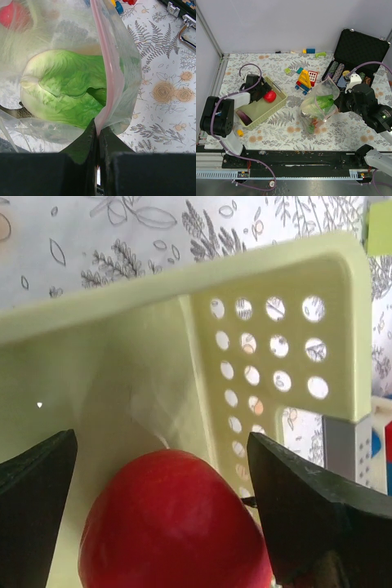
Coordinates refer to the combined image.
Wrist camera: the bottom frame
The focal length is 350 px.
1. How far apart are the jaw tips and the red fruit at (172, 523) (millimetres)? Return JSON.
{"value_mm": 37}
